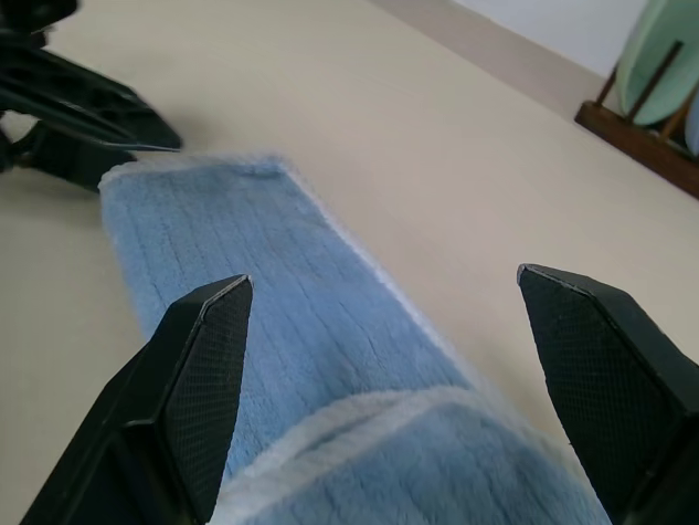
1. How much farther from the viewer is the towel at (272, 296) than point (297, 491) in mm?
Approx. 52 millimeters
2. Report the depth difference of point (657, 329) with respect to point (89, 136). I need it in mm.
Approx. -112 millimeters
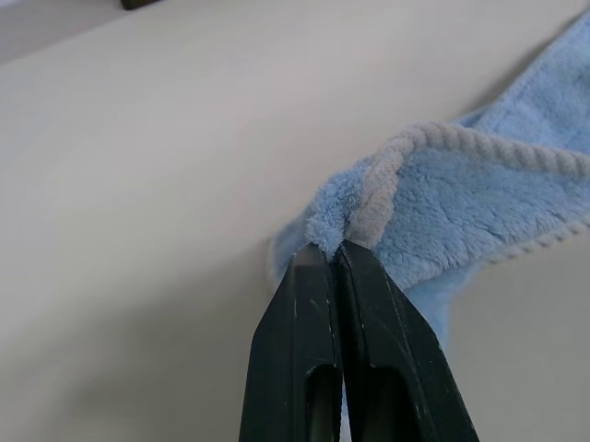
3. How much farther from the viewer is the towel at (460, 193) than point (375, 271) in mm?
Approx. 39 millimeters
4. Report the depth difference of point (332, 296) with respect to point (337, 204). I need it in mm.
Approx. -22 millimeters
